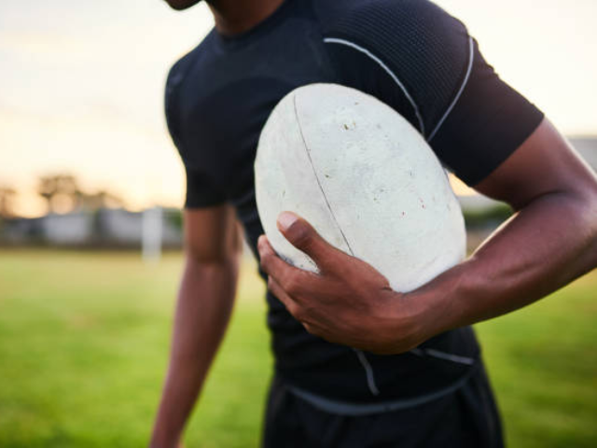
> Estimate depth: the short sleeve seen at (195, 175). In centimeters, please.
Around 107.8 cm.
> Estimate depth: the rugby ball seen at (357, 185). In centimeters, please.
Around 78.2 cm.
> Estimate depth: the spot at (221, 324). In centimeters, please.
Around 119.2 cm.
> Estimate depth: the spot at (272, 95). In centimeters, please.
Around 90.3 cm.
